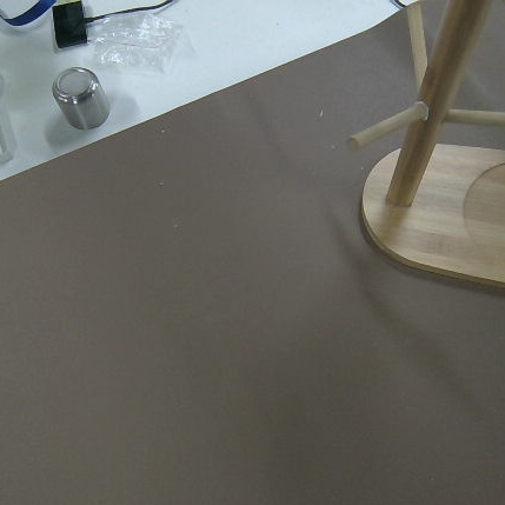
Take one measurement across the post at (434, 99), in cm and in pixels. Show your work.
Actual span ≈ 2.2 cm
Edge pixels: (420, 94), (450, 105)
Apparent span = √((450 − 420)² + (105 − 94)²) = 32 px
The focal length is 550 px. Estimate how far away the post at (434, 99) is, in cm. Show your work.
Depth = focal length × actual span ÷ apparent span = 550 × 2.2 ÷ 32 = 37.8 cm
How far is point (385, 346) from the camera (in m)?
0.46
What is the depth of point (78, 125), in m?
0.69
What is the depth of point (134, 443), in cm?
44.2
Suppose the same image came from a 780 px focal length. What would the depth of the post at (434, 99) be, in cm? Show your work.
Depth = focal length × actual span ÷ apparent span = 780 × 2.2 ÷ 32 = 53.6 cm
